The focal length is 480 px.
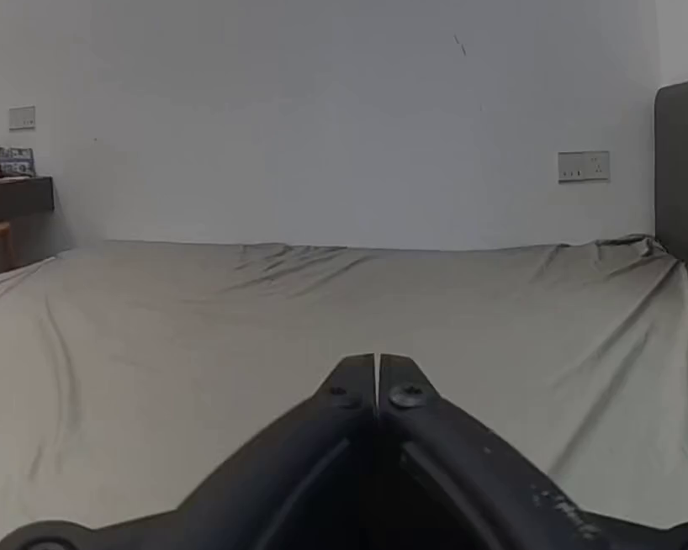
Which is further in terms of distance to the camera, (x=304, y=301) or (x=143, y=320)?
(x=304, y=301)

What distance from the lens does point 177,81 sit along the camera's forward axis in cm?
153.2

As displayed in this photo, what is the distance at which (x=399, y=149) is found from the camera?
1460 millimetres

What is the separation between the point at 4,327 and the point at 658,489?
45.27 inches

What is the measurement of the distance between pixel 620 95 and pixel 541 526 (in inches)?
62.90

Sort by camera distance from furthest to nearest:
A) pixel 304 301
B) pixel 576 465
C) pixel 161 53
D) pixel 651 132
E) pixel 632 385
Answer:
pixel 161 53, pixel 651 132, pixel 304 301, pixel 632 385, pixel 576 465

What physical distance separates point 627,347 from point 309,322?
1.997ft

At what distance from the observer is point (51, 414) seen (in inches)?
24.25

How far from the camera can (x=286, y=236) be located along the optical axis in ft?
5.281

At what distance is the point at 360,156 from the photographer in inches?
58.57

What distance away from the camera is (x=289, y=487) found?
0.243 feet

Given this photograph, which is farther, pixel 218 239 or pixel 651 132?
pixel 218 239

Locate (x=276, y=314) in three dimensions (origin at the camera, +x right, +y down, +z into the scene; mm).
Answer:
(-144, 88, 1028)

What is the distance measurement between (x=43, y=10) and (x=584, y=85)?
2147 mm

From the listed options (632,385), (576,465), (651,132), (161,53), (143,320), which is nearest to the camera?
(576,465)

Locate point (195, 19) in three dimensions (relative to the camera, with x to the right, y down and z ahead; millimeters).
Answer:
(-544, -862, 1457)

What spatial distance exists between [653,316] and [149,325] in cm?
102.0

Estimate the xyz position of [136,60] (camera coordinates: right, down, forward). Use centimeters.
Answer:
(-78.8, -74.4, 153.9)

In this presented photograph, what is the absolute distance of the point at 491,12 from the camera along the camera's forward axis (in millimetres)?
1280

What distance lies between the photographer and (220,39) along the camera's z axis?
1461 millimetres

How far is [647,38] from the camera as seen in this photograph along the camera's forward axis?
1.199m

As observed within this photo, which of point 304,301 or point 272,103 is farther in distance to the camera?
point 272,103

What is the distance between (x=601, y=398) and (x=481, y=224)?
936 millimetres
